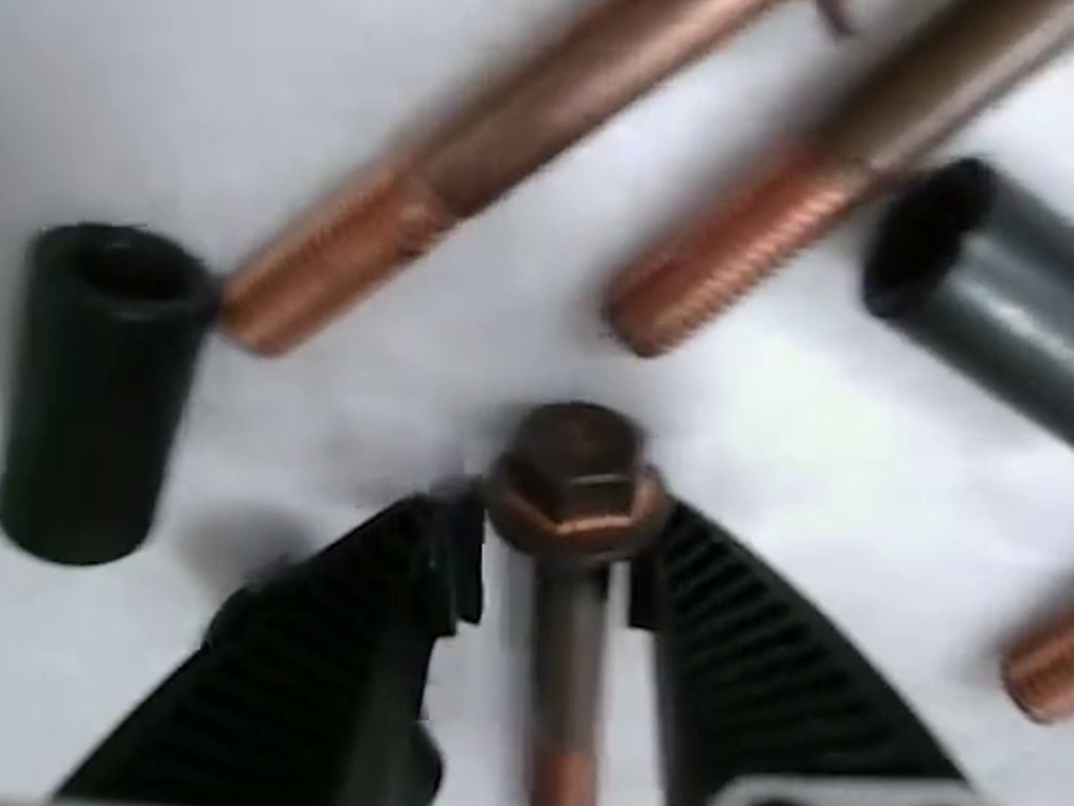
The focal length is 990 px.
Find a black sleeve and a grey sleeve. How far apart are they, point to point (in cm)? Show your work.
Black sleeve: pixel (95, 393), depth ≈ 9.3 cm
Grey sleeve: pixel (1066, 346), depth ≈ 8.0 cm
Difference in the image plane ≈ 8.3 cm
Depth difference = 9.3 − 8.0 = 1.3 cm
Straight-line distance = √(difference in the image plane² + depth difference²) = √(8.3² + 1.3²) = 8.4 cm
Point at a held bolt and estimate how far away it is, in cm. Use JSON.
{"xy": [568, 696], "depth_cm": 11.7}
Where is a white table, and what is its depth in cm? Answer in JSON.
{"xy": [271, 16], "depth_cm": 8.9}
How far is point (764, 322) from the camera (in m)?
0.098
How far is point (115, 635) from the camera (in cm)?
12.6
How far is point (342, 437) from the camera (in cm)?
10.9
